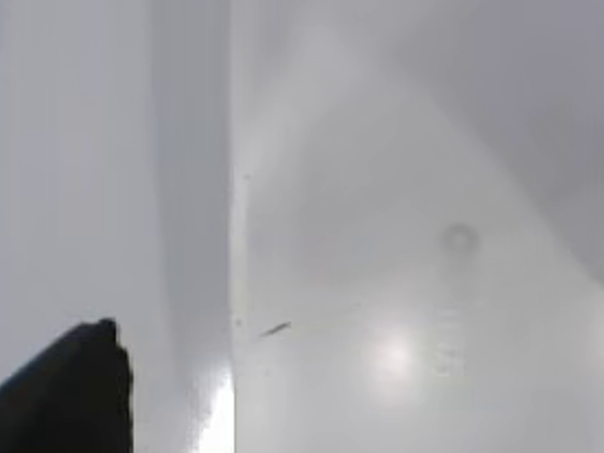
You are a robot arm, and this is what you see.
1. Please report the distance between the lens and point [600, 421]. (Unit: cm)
14.9
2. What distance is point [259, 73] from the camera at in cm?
13.8
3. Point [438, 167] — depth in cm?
13.8
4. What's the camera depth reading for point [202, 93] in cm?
17.8
